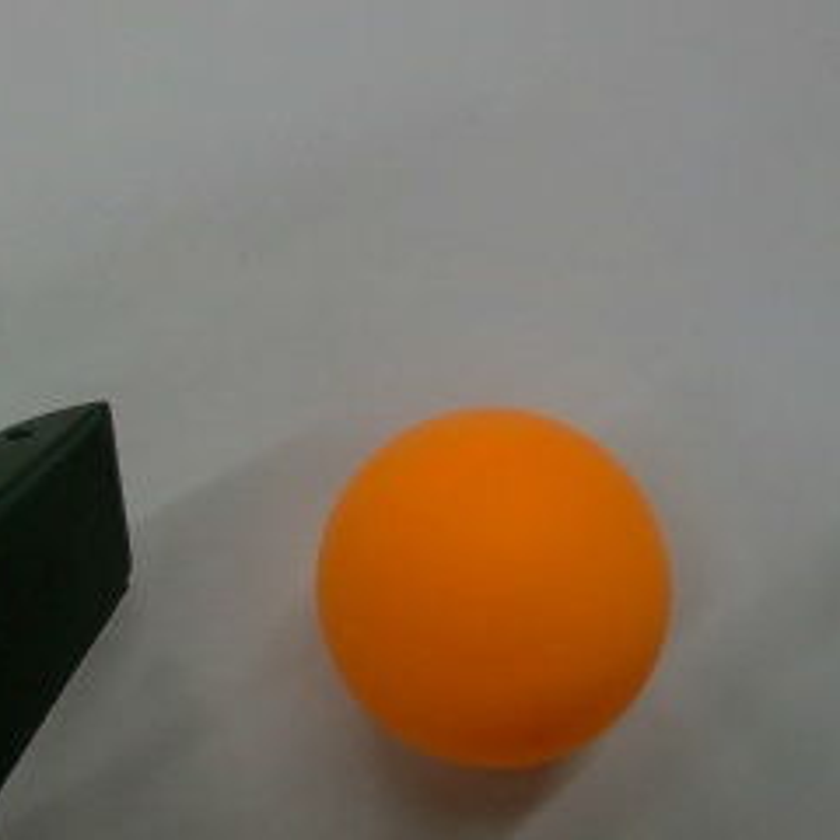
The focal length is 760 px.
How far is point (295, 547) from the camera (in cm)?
10.8
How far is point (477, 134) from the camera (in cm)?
15.4
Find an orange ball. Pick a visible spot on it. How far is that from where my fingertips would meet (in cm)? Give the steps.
Where the fingertips would meet: at (485, 463), depth ~ 11.2 cm
Orange ball: at (495, 586), depth ~ 7.4 cm
Forward = object depth - fingertip depth = 7.4 - 11.2 = -3.8 cm
Right of the fingertips ~ -0.3 cm
Down from the fingertips ~ 1.0 cm
Straight-line distance = sqrt(forward**2 + right**2 + down**2) = sqrt((-3.8)**2 + (-0.3)**2 + 1.0**2) = 3.9 cm
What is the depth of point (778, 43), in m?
0.182
